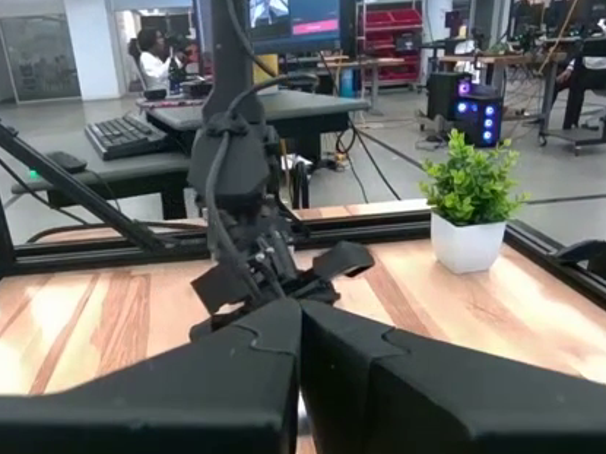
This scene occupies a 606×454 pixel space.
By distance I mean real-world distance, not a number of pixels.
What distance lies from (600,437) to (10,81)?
501.1cm

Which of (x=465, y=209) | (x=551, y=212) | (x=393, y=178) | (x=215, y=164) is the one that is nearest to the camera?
(x=215, y=164)

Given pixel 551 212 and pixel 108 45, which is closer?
pixel 551 212

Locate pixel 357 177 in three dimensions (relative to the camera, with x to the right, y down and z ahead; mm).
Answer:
(366, -344, 3384)

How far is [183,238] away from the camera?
70.6 cm

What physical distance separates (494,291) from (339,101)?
696 millimetres

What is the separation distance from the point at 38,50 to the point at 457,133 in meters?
4.562

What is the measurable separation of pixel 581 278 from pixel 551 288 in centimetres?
3.3

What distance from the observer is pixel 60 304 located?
56.2cm

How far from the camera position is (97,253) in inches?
26.28

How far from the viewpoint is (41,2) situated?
3958 millimetres

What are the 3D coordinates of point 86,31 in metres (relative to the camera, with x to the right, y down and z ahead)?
(-1.940, -1.759, 4.104)

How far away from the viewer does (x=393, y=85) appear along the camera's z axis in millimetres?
5222

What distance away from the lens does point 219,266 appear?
367 millimetres

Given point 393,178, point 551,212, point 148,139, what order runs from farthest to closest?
point 393,178, point 551,212, point 148,139

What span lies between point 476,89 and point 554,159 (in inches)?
34.46

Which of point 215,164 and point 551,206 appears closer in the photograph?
point 215,164

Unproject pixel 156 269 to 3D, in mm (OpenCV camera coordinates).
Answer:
(-206, 60, 652)

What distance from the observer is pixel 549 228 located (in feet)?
9.172

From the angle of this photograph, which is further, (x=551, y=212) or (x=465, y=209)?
(x=551, y=212)

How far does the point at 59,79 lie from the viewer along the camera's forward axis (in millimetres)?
4154

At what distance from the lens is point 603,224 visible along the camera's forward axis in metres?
2.816

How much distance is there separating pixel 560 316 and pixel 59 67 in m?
4.641
